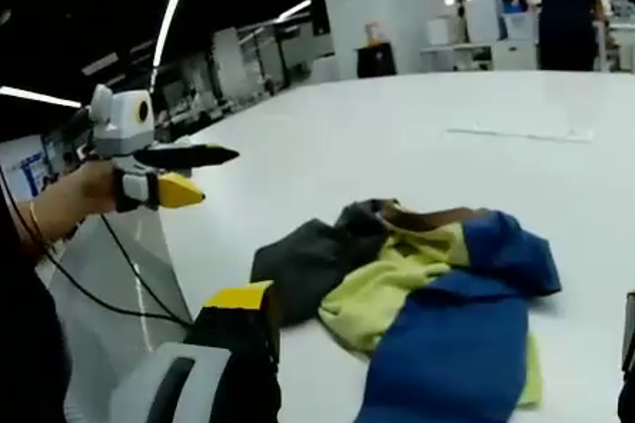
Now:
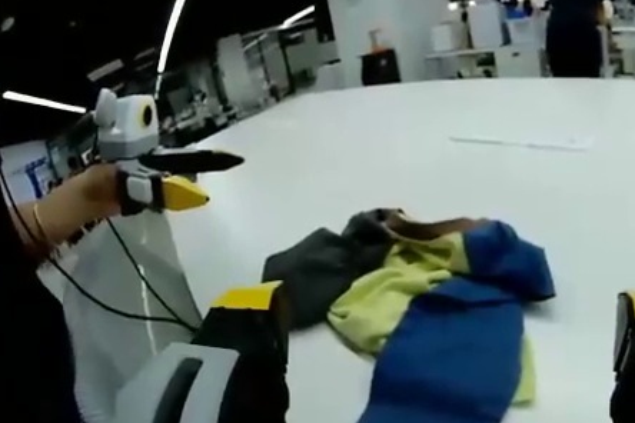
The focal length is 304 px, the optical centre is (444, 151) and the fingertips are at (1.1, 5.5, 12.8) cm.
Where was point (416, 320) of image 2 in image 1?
[413, 316]
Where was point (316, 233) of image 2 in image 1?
[308, 224]
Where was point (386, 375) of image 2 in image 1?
[382, 375]
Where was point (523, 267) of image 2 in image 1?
[526, 260]
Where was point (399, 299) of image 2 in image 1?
[395, 294]
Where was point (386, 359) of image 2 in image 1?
[381, 358]
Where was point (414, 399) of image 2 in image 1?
[411, 401]
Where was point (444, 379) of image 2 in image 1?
[443, 380]
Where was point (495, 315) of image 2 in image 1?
[496, 310]
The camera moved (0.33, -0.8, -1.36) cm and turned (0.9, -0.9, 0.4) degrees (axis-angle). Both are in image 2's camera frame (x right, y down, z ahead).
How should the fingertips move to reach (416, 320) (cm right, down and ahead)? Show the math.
In image 1: (413, 316)
Lens distortion: too large to triangulate
Depth by eye ≈ 22.1 cm
Right of the camera ≈ -2.3 cm
Down from the camera ≈ 13.9 cm
Offset = (right, down, depth) − fingertips = (-2.3, 13.9, 22.1) − (1.1, 5.5, 12.8) = (-3.4, 8.4, 9.3) cm
Between the fingers? no
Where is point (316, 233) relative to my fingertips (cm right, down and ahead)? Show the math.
In image 1: (308, 224)
Lens distortion: too large to triangulate
Depth by eye ≈ 32.7 cm
Right of the camera ≈ -15.1 cm
Down from the camera ≈ 9.7 cm
Offset = (right, down, depth) − fingertips = (-15.1, 9.7, 32.7) − (1.1, 5.5, 12.8) = (-16.2, 4.2, 19.9) cm
Between the fingers? no
